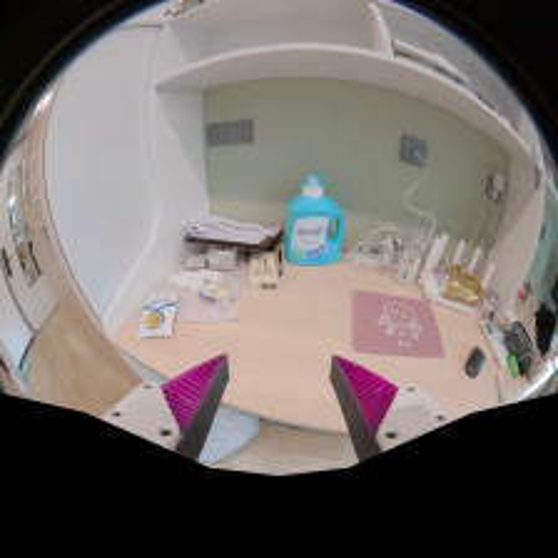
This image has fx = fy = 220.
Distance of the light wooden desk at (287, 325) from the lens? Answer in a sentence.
I'd estimate 50.4 cm.
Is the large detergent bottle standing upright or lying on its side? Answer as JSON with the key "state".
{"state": "upright"}
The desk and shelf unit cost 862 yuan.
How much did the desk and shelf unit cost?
The desk and shelf unit cost 862 yuan.
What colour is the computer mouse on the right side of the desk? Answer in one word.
Black
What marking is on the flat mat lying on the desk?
It has a simple white cartoon-style drawing on it.
